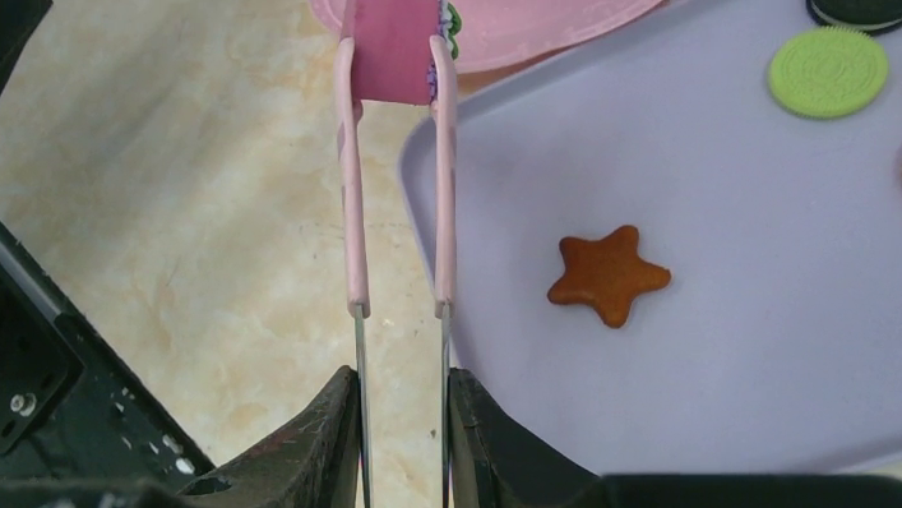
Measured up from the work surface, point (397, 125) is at 0 centimetres.
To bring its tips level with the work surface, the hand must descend 11 centimetres.
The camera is 25 centimetres above the work surface.
